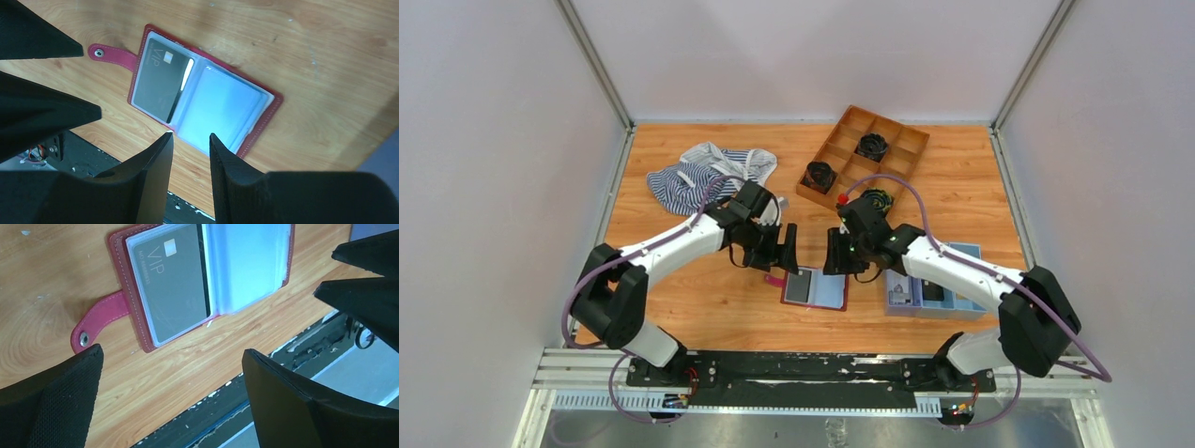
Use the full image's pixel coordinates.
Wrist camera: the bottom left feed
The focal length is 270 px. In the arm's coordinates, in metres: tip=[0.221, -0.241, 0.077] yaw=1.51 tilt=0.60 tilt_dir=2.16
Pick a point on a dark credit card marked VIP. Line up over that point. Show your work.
Dark credit card marked VIP: pixel (174, 281)
Spot straight below the gripper: (132, 305)
Gap right in the picture ≈ 0.033 m
Gap up in the picture ≈ 0.013 m
Picture right, in the arm's axes = (cos(yaw), sin(yaw)) = (cos(1.51), sin(1.51)) = (0.061, 0.998)
Picture up, in the arm's axes = (-sin(yaw), cos(yaw)) = (-0.998, 0.061)
Move = gap right × picture right + gap up × picture up = 0.033 × (0.061, 0.998) + 0.013 × (-0.998, 0.061) = (-0.011, 0.034) m
Target = tip + move = (0.221, -0.241) + (-0.011, 0.034) = (0.210, -0.207) m
Distance to move = √((-0.011)² + 0.034²) = 0.036 m
Lined up to begin with (within 0.02 m)? 0.036 ≥ 0.02, so no
